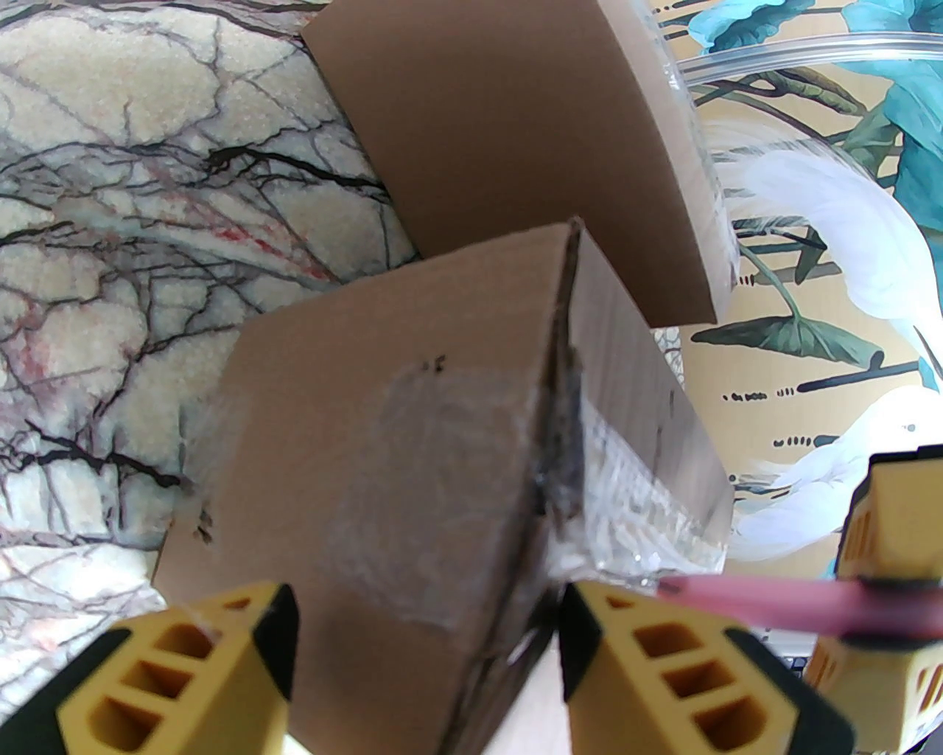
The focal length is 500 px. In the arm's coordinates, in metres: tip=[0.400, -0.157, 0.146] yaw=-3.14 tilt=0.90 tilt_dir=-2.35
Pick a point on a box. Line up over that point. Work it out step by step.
Box: at (384, 442)
Going straight down, the gripper lands at: (402, 589)
Offset right in the picture: about 0.010 m (measured parallel to the ground, though from here the point appears left of the landing spot)
Offset up in the picture: about 0.029 m
Picture right, in the arm's axes = (cos(yaw), sin(yaw)) = (cos(-3.14), sin(-3.14)) = (-1.000, -0.002)
Picture up, in the arm's axes = (-sin(yaw), cos(yaw)) = (0.002, -1.000)
Move = offset right * picture right + offset up * picture up = 0.010 * (-1.000, -0.002) + 0.029 * (0.002, -1.000) = (-0.010, -0.029) m
Goal = tip + move = (0.400, -0.157) + (-0.010, -0.029) = (0.390, -0.186) m
Distance to move = sqrt((-0.010)^2 + (-0.029)^2) = 0.031 m
Already lined up (within 0.02 m)? 0.031 >= 0.02, so no
